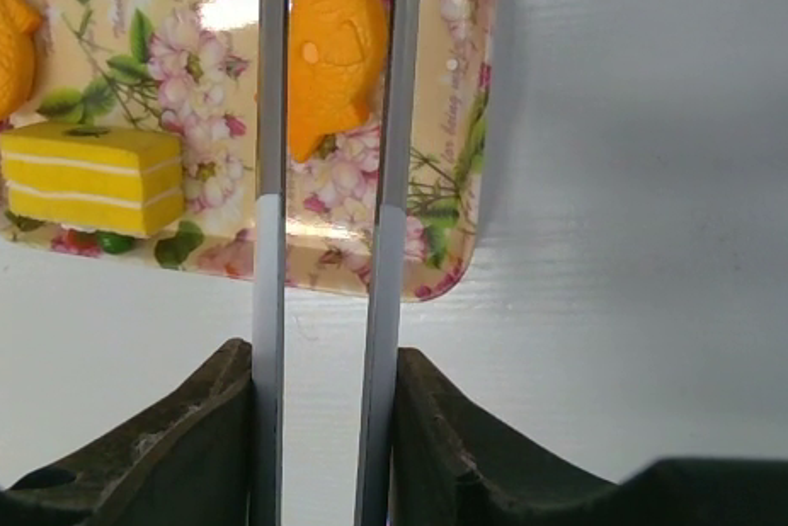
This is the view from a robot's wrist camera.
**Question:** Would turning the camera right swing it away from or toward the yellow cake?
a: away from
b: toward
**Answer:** a

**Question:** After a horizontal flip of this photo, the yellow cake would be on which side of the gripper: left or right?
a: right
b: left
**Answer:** a

